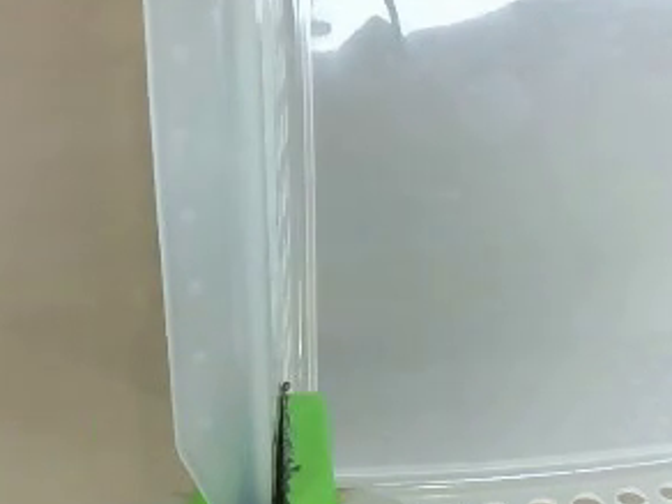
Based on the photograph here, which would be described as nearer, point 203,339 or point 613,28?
point 203,339

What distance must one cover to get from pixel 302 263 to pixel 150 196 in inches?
1.47

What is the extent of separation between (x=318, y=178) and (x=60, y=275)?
0.07 m

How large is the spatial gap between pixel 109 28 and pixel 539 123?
0.314ft

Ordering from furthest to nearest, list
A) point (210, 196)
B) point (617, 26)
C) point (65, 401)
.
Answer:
point (65, 401) → point (617, 26) → point (210, 196)

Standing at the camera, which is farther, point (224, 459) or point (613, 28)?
point (613, 28)

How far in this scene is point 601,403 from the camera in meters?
0.20

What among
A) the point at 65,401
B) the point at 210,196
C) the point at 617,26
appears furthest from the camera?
the point at 65,401

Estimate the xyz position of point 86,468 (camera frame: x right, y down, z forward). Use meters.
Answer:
(-0.064, 0.057, 0.205)

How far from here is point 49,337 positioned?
0.19 metres

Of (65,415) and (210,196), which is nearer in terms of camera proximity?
(210,196)

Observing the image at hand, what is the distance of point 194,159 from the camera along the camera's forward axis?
0.10m

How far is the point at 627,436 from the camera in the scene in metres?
0.20

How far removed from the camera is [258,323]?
0.353 feet

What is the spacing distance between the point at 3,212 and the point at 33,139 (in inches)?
0.77

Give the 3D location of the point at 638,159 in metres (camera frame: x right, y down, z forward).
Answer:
(0.069, -0.020, 0.180)

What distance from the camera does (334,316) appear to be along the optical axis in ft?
0.63

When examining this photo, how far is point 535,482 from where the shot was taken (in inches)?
8.00

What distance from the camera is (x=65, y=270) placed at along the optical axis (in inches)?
7.41

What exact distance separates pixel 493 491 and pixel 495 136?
8.8cm

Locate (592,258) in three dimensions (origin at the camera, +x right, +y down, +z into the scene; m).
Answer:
(0.059, 0.002, 0.187)

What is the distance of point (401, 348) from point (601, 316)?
0.05 m

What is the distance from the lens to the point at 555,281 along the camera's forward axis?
7.41 inches
